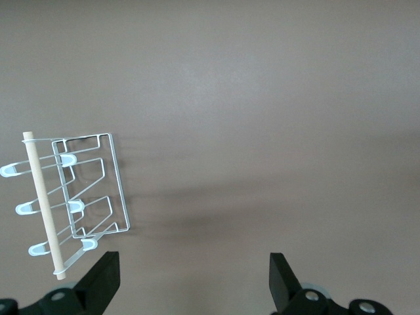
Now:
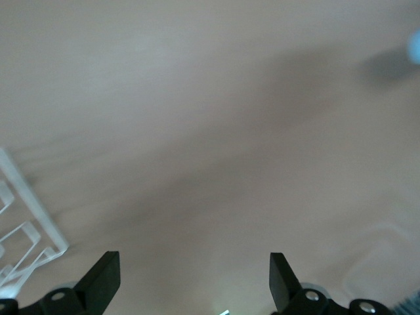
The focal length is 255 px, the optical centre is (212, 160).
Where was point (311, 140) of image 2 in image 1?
[371, 194]
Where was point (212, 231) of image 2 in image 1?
[255, 252]
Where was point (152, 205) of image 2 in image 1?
[209, 211]
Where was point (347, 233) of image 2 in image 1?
[392, 301]
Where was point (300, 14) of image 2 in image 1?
[385, 77]
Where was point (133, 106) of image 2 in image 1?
[218, 124]
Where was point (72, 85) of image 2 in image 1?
[176, 97]
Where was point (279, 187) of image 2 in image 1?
[329, 230]
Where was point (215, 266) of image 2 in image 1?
[249, 287]
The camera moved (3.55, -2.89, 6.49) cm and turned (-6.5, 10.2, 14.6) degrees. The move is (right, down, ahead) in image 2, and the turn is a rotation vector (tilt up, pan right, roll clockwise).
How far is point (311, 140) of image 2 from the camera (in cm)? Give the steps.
Match in image 1: (371, 194)
Lens distortion: small
Corrected for the turn = (371, 194) rotated by (6.5, -10.2, -14.6) degrees = (314, 131)
Parallax in y = 131 - 140 = -9 px, too small to triangulate
Depth ≈ 56.6 cm
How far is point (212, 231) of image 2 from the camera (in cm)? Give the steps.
Match in image 1: (255, 252)
Lens distortion: small
Corrected for the turn = (255, 252) rotated by (6.5, -10.2, -14.6) degrees = (226, 212)
Parallax in y = 212 - 231 = -19 px
Pixels from centre = 212 - 160 = 52 px
Depth = (focal length × move down - pixels from centre × move ahead) / parallax = (255 × (-2.89) - 52 × 6.49) / (-19) = (-736.95 - 337.48) / (-19) = -1074.43 / (-19) = 56.5 cm
